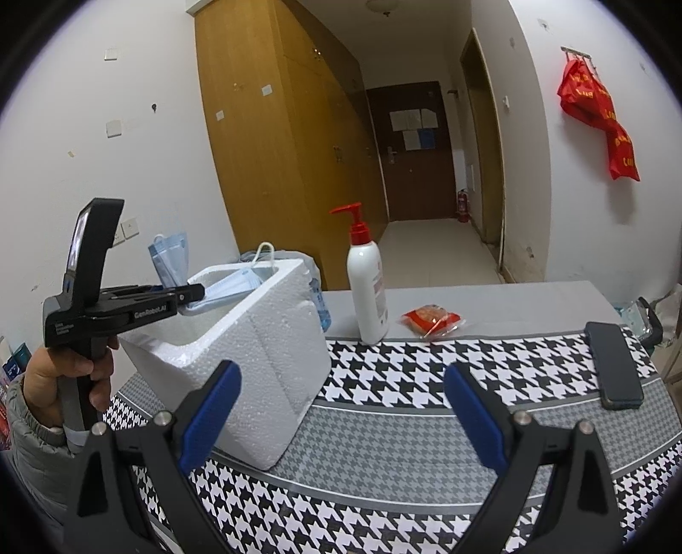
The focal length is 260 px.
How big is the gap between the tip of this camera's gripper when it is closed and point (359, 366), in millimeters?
228

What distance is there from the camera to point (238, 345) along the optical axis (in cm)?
18.9

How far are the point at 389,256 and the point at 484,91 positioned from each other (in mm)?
2044

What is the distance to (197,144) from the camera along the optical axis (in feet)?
4.056

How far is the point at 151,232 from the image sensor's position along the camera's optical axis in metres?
1.026

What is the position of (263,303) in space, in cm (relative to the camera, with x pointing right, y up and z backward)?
(-6.8, -1.2, -22.0)

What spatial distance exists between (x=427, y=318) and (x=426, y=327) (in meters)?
0.019

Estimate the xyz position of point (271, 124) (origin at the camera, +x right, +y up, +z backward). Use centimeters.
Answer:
(-38.7, 90.9, -119.2)

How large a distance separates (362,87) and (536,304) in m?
3.651

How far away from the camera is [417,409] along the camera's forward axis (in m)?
0.263

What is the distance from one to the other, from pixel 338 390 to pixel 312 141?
5.074 ft

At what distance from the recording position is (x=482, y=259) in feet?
7.266

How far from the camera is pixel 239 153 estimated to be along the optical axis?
1329 mm

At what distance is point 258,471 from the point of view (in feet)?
0.726

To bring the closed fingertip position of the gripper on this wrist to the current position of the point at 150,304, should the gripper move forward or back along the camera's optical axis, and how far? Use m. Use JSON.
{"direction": "forward", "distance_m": 0.029}

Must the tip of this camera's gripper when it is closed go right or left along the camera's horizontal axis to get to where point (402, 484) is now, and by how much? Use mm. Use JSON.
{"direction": "right", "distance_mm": 55}

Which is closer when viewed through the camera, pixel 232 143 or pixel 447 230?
pixel 232 143

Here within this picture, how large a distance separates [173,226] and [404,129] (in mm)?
3235

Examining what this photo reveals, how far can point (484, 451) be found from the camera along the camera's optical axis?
0.065 m

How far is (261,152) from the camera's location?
1.294 meters

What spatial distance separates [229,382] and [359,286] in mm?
255

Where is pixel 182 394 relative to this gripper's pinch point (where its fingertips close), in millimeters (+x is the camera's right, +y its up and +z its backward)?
(-136, -52, -49)

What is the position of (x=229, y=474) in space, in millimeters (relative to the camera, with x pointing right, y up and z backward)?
(-124, -205, -216)

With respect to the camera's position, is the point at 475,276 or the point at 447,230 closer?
the point at 475,276

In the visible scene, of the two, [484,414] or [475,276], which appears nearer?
[484,414]

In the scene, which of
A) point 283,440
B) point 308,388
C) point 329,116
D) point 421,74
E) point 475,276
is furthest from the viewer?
point 421,74

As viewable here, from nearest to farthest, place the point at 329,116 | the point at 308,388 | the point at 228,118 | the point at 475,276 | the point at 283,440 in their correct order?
1. the point at 283,440
2. the point at 308,388
3. the point at 228,118
4. the point at 329,116
5. the point at 475,276
